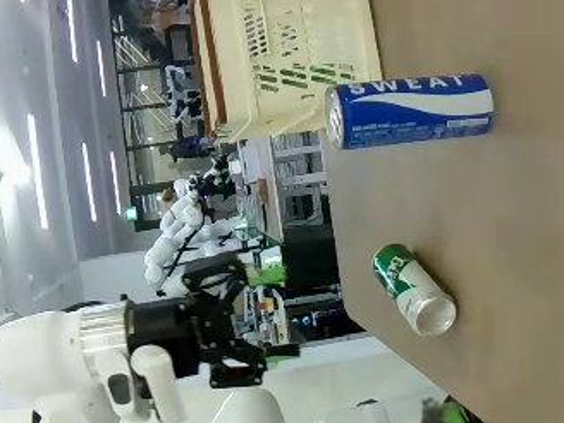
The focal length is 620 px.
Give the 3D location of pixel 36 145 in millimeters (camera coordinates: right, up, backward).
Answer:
(-2051, 580, -4881)

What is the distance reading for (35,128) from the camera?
4909mm

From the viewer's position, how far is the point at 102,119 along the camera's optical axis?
18.638 feet

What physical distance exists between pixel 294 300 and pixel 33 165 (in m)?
2.49

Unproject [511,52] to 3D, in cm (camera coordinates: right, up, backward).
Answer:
(17.5, 12.4, -44.0)

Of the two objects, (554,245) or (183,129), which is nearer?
(554,245)

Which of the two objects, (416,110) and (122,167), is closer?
(416,110)

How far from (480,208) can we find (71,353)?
430 mm

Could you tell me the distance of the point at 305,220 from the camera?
3907 mm

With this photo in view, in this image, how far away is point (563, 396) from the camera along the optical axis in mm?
421

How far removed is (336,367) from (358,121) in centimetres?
147.3

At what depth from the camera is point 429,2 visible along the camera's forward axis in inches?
22.35

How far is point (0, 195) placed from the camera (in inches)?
159.69

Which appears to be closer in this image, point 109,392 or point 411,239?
point 109,392

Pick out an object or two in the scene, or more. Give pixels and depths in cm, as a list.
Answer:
- blue can (406,110): 46.8 cm

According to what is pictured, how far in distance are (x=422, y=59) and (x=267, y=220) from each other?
2825 mm

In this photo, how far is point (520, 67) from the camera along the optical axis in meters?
0.43

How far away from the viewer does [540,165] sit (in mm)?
428
